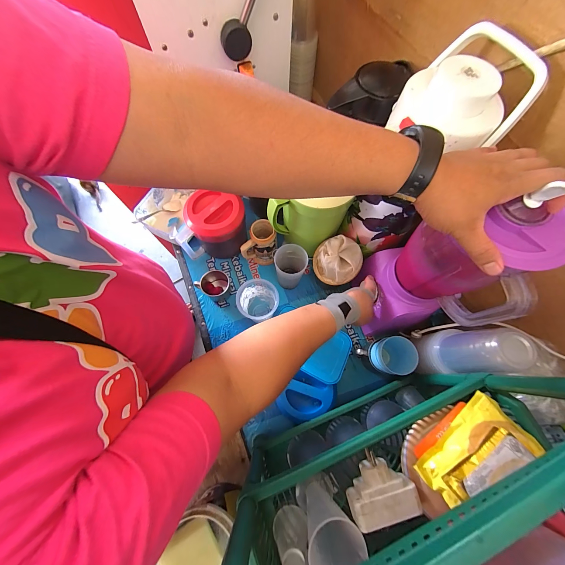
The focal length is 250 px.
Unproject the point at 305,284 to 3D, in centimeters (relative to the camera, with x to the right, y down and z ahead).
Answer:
(6.4, 0.7, 67.1)

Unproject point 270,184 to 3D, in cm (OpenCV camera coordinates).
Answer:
(-1.2, -9.5, 23.9)

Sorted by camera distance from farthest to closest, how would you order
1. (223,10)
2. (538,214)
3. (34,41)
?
1. (223,10)
2. (538,214)
3. (34,41)

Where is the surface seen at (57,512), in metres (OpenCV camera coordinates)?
(-0.130, 0.133, 0.142)

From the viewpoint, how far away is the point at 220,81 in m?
0.198

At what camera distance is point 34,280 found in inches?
7.50

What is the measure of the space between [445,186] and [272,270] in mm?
486

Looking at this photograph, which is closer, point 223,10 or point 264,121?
point 264,121

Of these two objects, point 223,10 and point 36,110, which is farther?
point 223,10

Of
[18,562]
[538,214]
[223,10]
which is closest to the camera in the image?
[18,562]

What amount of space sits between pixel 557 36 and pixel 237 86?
14.80 inches

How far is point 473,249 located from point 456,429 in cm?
22.9

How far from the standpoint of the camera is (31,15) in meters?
0.144

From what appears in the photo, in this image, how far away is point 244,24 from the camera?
0.426 m

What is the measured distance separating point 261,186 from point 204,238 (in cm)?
36.2

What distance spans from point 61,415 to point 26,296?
97 millimetres

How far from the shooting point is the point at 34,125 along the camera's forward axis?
0.157 m

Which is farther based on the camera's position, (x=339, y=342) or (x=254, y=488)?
(x=339, y=342)

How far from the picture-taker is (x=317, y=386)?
0.556 metres

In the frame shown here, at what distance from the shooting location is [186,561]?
0.357m

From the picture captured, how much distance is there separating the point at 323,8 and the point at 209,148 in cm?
68.5

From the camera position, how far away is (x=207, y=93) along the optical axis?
0.195m

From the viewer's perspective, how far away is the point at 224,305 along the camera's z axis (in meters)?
0.645
